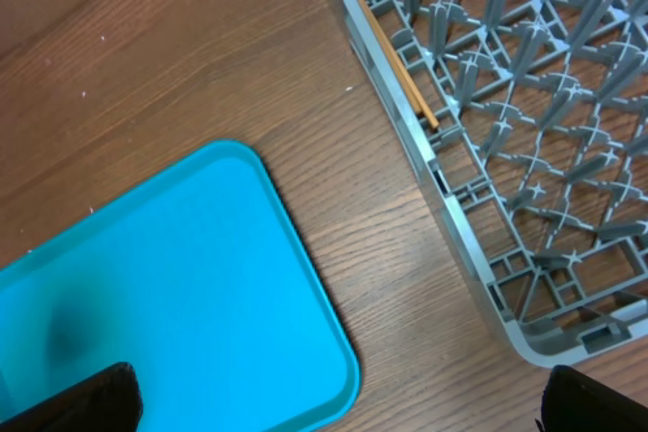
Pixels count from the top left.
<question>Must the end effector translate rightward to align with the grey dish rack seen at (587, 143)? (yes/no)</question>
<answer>Yes.</answer>
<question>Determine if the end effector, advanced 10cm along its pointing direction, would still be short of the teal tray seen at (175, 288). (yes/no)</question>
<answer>Yes.</answer>
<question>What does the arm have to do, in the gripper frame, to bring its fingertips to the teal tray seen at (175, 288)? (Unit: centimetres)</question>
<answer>left by 17.9, down by 17.2, forward by 31.5</answer>
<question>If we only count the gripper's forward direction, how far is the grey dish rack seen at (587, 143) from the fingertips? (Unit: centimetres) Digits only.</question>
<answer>29.2</answer>
